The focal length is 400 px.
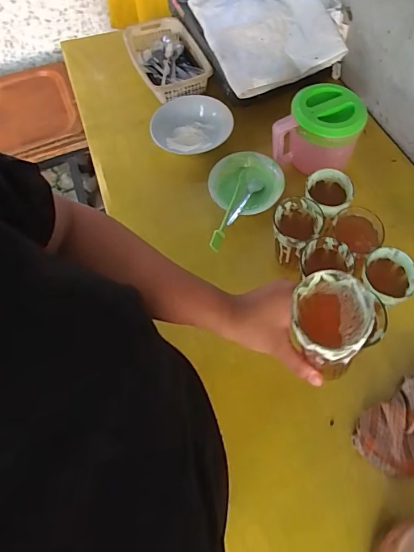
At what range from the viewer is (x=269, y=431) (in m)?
0.636

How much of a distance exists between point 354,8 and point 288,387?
0.743 metres

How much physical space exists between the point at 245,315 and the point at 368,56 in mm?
647

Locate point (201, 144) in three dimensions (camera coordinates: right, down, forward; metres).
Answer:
(-0.008, -0.279, 0.814)

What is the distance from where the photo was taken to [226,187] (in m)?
0.766

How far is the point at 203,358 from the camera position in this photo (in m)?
0.709

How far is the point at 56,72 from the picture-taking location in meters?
1.303

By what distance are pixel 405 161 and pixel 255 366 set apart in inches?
20.23

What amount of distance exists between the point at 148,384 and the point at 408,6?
688 millimetres

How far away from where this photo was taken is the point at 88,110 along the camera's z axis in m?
0.932

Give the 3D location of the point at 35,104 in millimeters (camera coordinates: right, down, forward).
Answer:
(-524, -551, 1277)

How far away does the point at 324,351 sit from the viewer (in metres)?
0.389

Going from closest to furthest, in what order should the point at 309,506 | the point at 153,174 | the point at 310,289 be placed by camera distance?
the point at 310,289 < the point at 309,506 < the point at 153,174

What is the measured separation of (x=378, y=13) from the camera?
2.088 ft

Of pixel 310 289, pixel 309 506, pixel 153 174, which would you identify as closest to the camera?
pixel 310 289

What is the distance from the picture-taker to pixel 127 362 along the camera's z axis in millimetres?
343

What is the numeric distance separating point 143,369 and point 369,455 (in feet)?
1.323

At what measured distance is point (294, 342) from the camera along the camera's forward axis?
1.526 ft

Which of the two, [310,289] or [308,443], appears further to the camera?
[308,443]

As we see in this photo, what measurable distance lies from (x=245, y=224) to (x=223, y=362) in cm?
23.9

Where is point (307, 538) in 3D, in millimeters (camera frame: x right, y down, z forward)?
(139, 301, 600)

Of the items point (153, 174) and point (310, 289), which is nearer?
point (310, 289)
